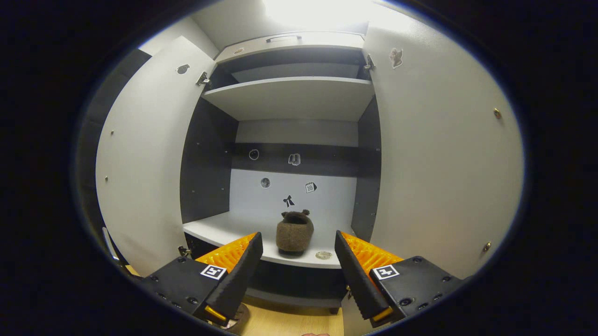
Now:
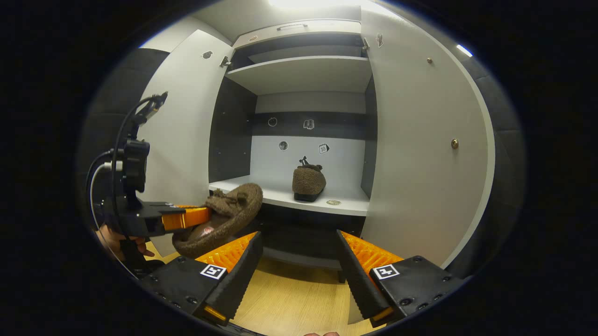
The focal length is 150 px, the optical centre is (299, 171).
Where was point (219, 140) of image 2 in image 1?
[192, 175]
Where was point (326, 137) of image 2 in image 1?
[314, 175]
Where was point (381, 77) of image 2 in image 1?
[392, 108]
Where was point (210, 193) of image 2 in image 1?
[185, 235]
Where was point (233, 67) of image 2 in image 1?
[212, 87]
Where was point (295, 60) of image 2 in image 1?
[283, 82]
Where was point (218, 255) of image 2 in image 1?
on the gripper
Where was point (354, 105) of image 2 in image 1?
[346, 137]
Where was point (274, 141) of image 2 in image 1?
[255, 176]
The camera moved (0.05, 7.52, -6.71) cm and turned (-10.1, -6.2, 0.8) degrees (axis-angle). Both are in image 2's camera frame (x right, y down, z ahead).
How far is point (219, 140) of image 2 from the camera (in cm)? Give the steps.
In image 1: (192, 175)
Lens distortion: too large to triangulate
Depth ≈ 46.1 cm
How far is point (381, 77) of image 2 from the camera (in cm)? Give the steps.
In image 1: (392, 108)
Lens distortion: too large to triangulate
Depth ≈ 22.5 cm
